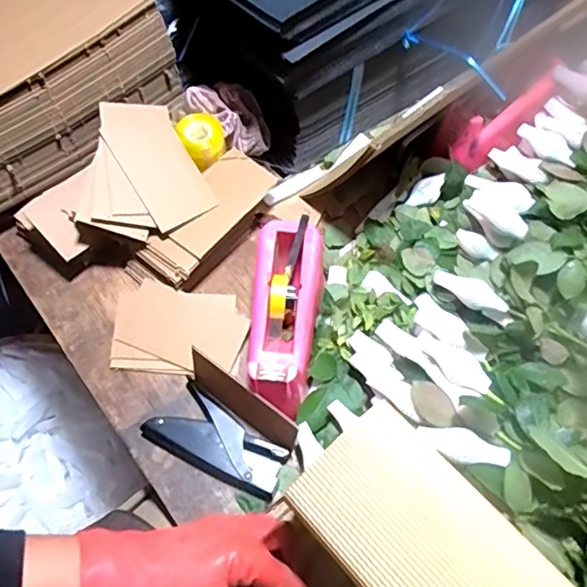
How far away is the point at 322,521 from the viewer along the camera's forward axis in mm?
382

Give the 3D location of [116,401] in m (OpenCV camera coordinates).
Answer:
(-0.198, 0.121, 0.609)

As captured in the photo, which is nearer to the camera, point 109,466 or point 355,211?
point 355,211

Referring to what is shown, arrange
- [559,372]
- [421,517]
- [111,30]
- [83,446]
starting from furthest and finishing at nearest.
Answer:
[83,446]
[111,30]
[559,372]
[421,517]

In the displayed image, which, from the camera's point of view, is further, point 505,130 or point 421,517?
point 505,130

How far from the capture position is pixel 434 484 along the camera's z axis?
39.5cm

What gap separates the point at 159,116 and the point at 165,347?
0.892ft

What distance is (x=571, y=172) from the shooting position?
2.160 feet

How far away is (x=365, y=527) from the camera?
0.381 metres

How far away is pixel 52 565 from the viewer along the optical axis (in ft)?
1.326

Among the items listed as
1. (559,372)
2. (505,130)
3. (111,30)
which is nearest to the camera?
(559,372)

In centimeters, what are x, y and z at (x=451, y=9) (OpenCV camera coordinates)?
(20.5, -36.9, 69.0)

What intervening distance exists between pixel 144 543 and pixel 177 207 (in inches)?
13.91

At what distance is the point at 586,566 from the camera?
470 mm

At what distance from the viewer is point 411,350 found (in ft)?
1.870

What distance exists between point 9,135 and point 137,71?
6.48 inches

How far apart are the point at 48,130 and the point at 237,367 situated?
355 millimetres

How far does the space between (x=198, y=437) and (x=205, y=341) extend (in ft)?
0.359

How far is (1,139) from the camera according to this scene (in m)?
0.615

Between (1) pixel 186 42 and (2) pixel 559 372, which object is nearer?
(2) pixel 559 372

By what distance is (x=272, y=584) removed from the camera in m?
0.424

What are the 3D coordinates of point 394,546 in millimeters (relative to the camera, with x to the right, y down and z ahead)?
(70, 176, 377)

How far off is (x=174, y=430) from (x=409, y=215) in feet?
1.253
